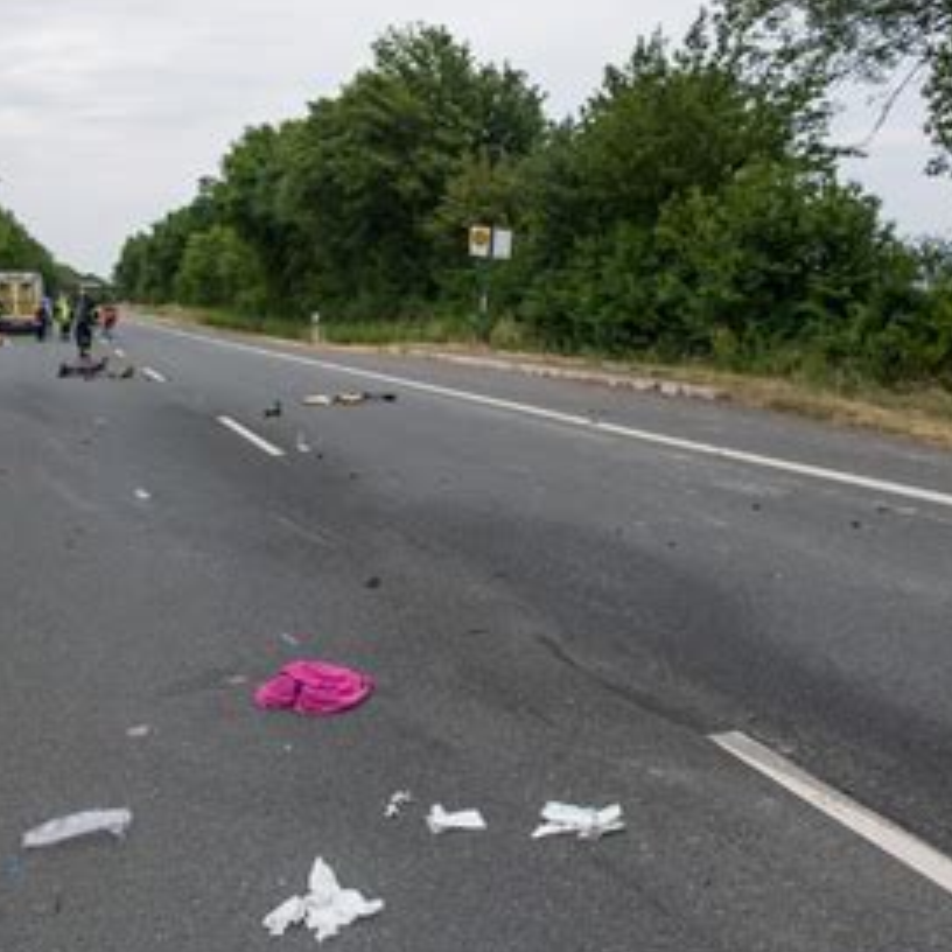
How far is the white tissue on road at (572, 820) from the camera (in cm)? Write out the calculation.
Endpoints: (538, 818), (625, 820)
True size: about 26.9 cm
Size in pixels = sqrt((625 - 538)^2 + (820 - 818)^2) = 87 px
Focal length: about 1170 px
Distance = focal length * true size / size in pixels = 1170 * 26.9 / 87 = 361.8 cm
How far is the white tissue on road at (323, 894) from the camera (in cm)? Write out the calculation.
Endpoints: (331, 865), (270, 935)
True size: about 24.7 cm
Size in pixels = sqrt((331 - 270)^2 + (935 - 865)^2) = 93 px
Distance = focal length * true size / size in pixels = 1170 * 24.7 / 93 = 310.7 cm
